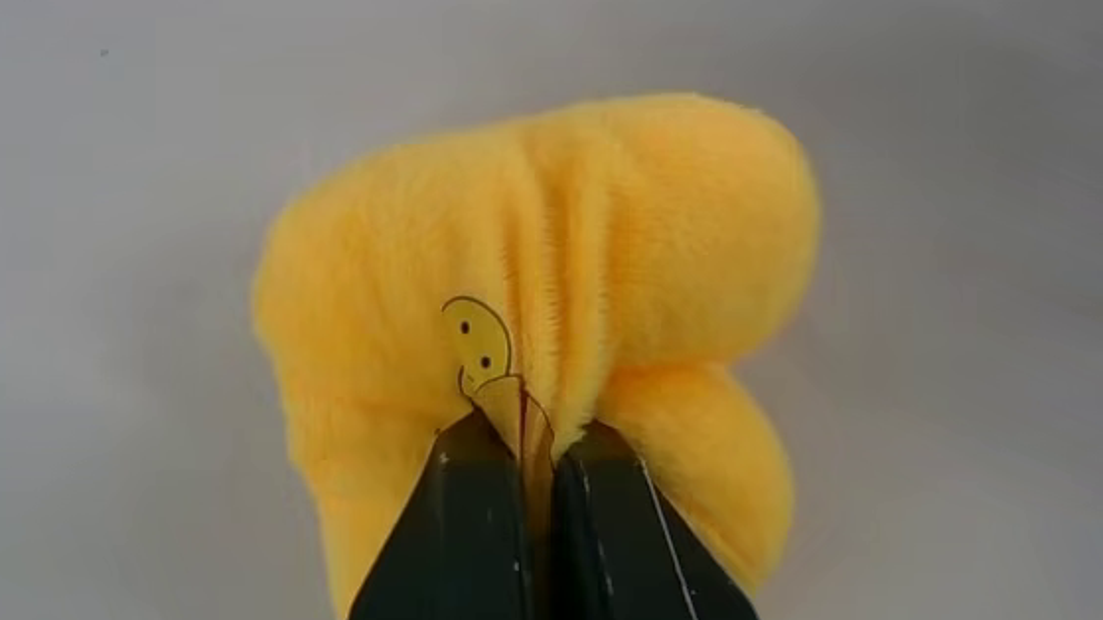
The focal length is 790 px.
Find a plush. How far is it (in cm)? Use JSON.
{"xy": [579, 261], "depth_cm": 8.8}
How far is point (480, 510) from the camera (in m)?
0.07
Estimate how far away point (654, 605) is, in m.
0.06
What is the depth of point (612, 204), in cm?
8.8
